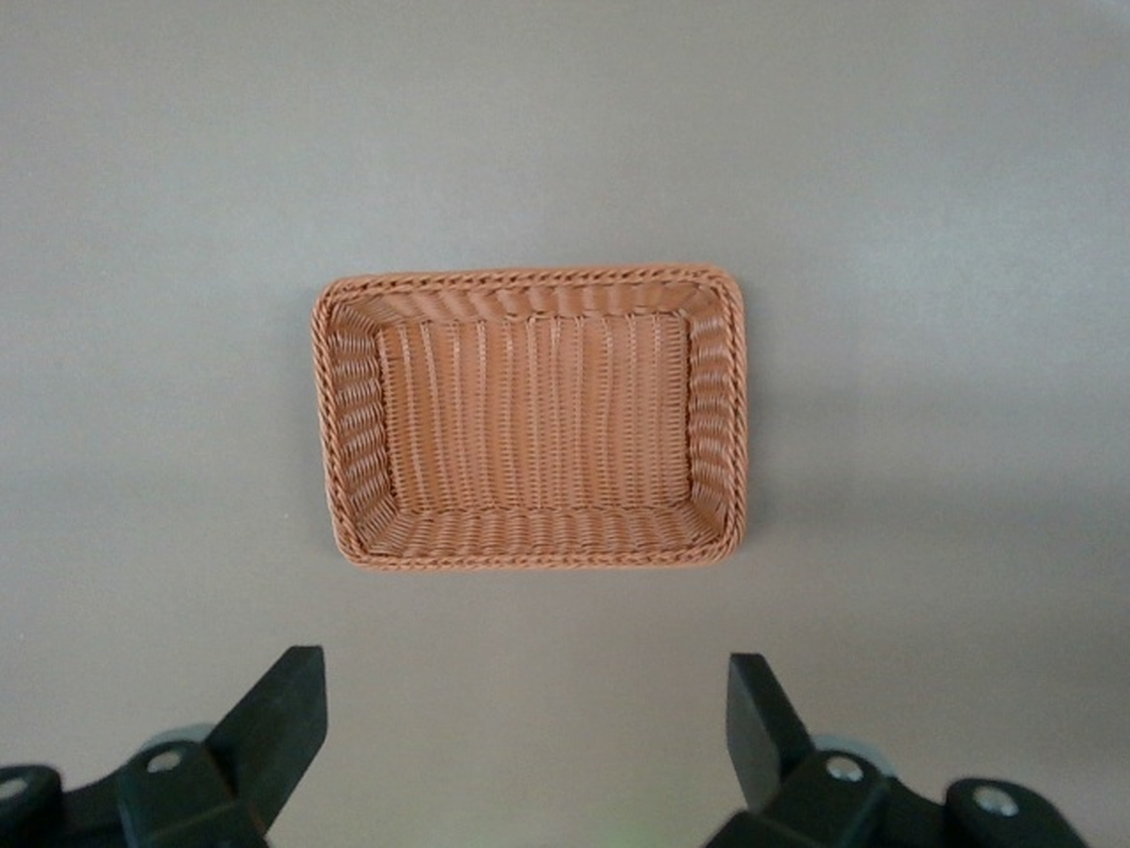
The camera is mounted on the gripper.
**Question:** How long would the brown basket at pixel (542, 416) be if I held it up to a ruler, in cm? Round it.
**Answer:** 35 cm

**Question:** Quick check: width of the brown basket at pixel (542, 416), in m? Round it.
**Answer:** 0.24 m

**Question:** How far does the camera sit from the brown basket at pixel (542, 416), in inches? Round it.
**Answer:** 24 in

